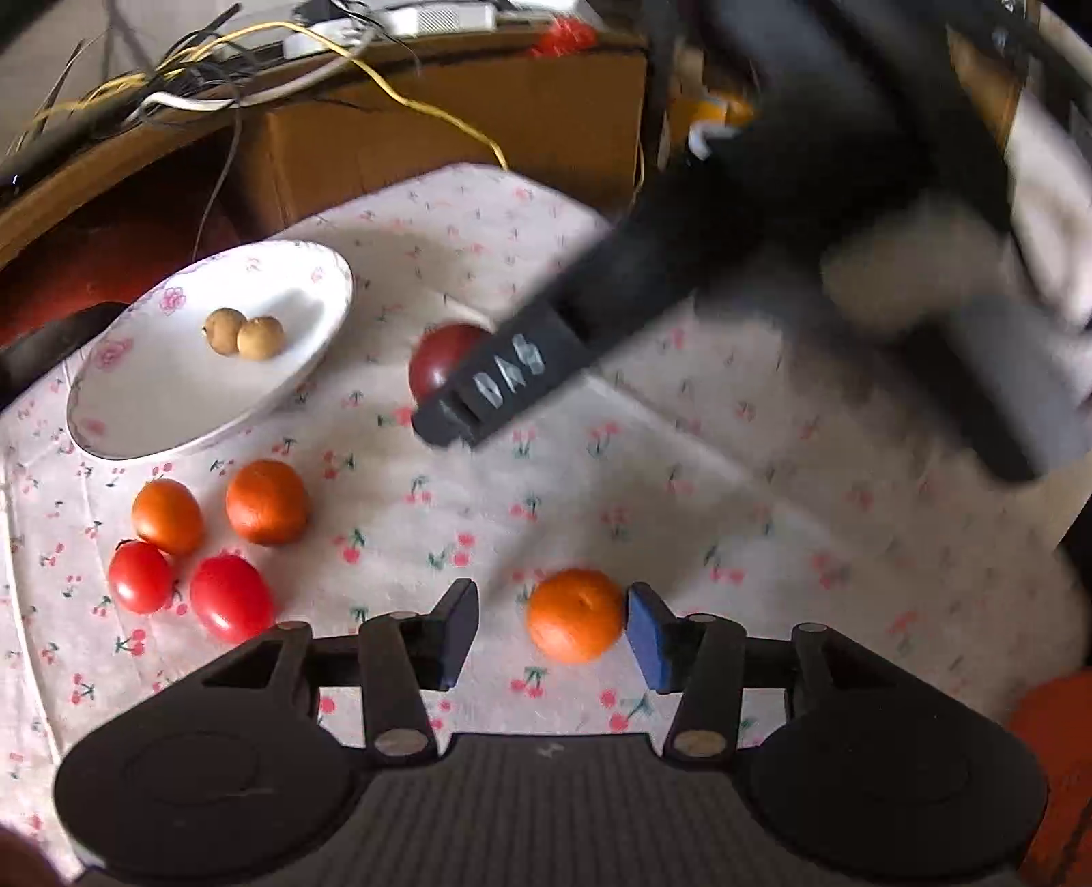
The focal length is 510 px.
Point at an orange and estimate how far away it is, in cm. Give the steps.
Position in the image: (575, 615)
Endpoints: (574, 568), (574, 664)
Apparent size = 664 - 568 = 96 px
Actual size ≈ 2.9 cm
Depth = focal length * actual size / apparent size = 510 * 2.9 / 96 = 15.4 cm
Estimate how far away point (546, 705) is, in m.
0.15
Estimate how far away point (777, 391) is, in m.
0.24
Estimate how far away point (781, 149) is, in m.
0.07
